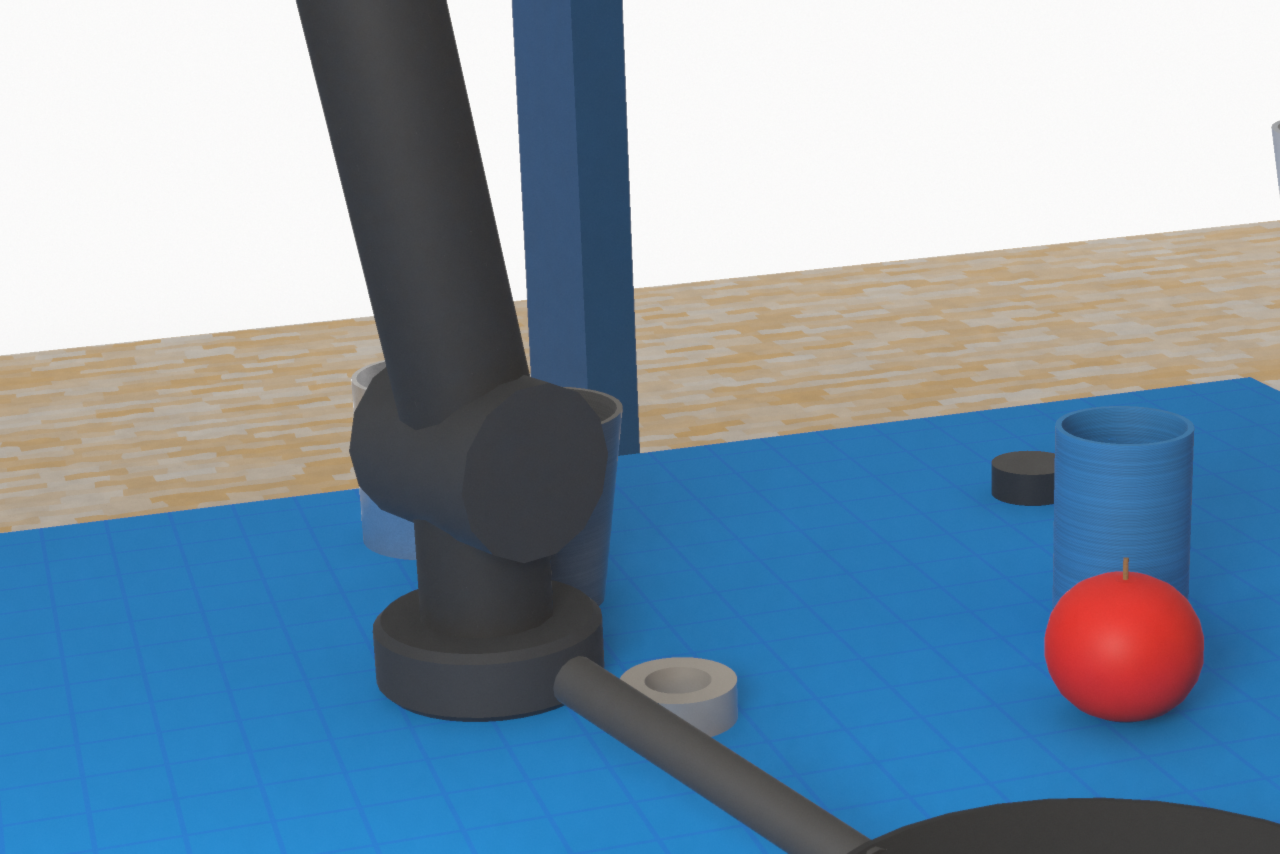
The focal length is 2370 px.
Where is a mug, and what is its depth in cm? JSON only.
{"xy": [1122, 495], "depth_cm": 116.3}
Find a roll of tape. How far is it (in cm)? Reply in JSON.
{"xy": [690, 690], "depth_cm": 113.8}
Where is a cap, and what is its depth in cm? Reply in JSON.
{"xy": [1024, 478], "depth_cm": 139.3}
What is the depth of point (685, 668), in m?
1.14
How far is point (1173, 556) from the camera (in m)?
1.18
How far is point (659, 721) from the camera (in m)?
0.96
